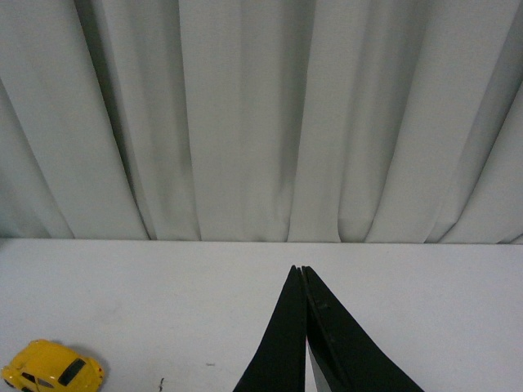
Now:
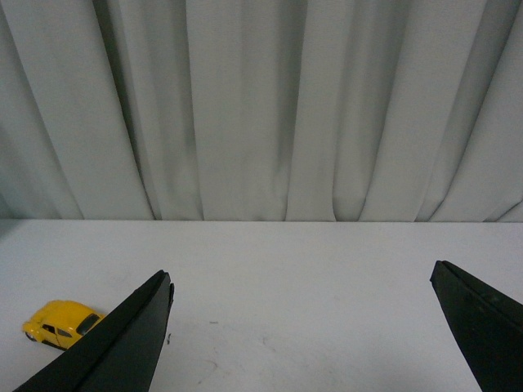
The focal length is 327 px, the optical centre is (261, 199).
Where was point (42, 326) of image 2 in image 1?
[21, 373]
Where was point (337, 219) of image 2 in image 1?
[342, 240]
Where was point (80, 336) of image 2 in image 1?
[63, 386]
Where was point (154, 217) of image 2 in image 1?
[148, 237]
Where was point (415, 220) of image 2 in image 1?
[425, 241]
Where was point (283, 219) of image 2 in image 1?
[285, 240]
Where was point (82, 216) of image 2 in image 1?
[73, 235]
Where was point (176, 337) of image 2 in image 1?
[170, 383]
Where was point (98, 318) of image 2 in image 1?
[84, 363]
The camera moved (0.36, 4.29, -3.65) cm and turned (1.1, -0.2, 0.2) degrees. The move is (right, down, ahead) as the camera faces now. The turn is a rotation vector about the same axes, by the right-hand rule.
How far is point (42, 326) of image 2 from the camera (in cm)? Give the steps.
Same point in image 1: (21, 373)
Lens distortion: small
Corrected for the turn = (21, 373) rotated by (-1.1, 0.2, -0.2) degrees = (21, 382)
Disparity in y = 382 − 326 = 56 px
Pixels from centre = 382 − 199 = 183 px
Depth = (focal length × move down − pixels from centre × move ahead) / disparity = (327 × 4.29 − 183 × (-3.65)) / 56 = (1402.83 − (-667.95)) / 56 = 2070.78 / 56 = 37.0 cm
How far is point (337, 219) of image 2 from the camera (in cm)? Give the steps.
Same point in image 1: (342, 240)
Lens distortion: small
Corrected for the turn = (342, 240) rotated by (-1.1, 0.2, -0.2) degrees = (344, 246)
Disparity in y = 246 − 219 = 27 px
Pixels from centre = 246 − 199 = 47 px
Depth = (focal length × move down − pixels from centre × move ahead) / disparity = (327 × 4.29 − 47 × (-3.65)) / 27 = (1402.83 − (-171.55)) / 27 = 1574.38 / 27 = 58.3 cm
